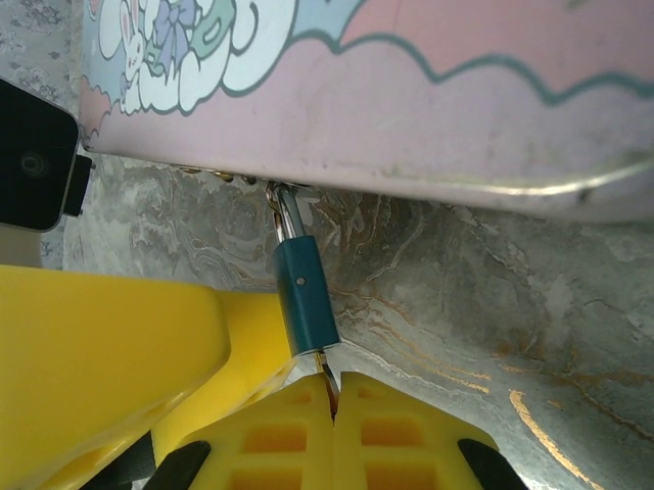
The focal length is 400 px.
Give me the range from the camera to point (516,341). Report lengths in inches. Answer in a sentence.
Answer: The distance between the lens and point (516,341) is 3.9 inches.
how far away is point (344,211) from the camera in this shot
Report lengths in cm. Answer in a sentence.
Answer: Point (344,211) is at a depth of 14.5 centimeters.
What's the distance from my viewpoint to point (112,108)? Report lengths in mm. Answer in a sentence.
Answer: The depth of point (112,108) is 110 millimeters.
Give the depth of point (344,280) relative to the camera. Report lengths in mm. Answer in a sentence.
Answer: The camera sees point (344,280) at a depth of 145 millimeters.
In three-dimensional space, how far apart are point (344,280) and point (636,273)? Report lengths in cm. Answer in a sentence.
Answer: The vector from point (344,280) to point (636,273) has a length of 8.6 centimeters.
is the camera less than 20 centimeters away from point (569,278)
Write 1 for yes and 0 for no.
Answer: 1
